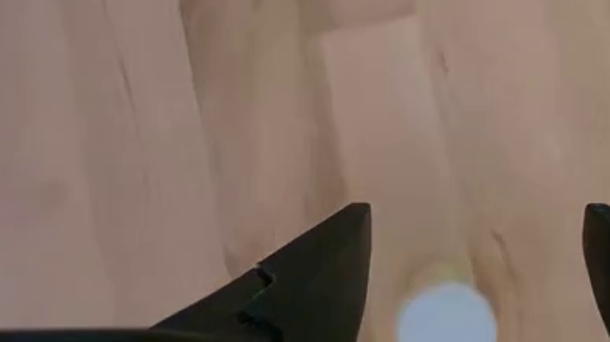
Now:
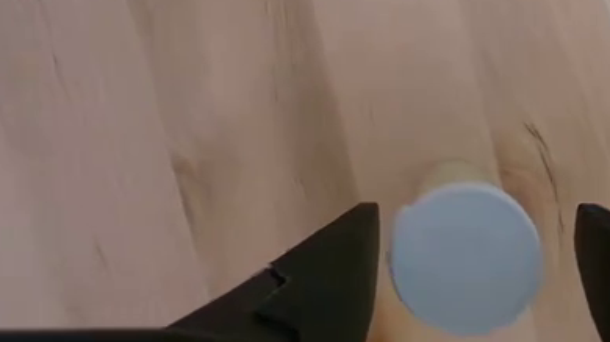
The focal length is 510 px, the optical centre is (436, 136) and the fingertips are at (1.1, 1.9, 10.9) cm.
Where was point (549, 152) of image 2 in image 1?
[510, 254]
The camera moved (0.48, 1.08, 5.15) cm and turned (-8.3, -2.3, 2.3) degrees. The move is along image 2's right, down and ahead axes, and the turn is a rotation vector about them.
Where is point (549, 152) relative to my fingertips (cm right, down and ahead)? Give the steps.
Match in image 1: (510, 254)
Lens distortion: small
Without the rotation = (510, 254) rotated by (8.3, 2.3, -2.3) degrees = (532, 175)
Shift in y = 175 − 152 = 23 px
Pixels from centre = 175 − 136 = 39 px
Depth = (focal length × move down − pixels from centre × move ahead) ÷ shift = (510 × 1.08 − 39 × 5.15) ÷ 23 = (550.8 − 200.85) ÷ 23 = 349.95 ÷ 23 = 15.2 cm
Right of the camera = (x − centre x) × depth ÷ focal length = (549 − 436) × 15.2 ÷ 510 = 3.4 cm
Down from the camera = (y − centre y) × depth ÷ focal length = (152 − 136) × 15.2 ÷ 510 = 0.5 cm
Offset = (right, down, depth) − fingertips = (3.4, 0.5, 15.2) − (1.1, 1.9, 10.9) = (2.3, -1.4, 4.3) cm
Between the fingers? no
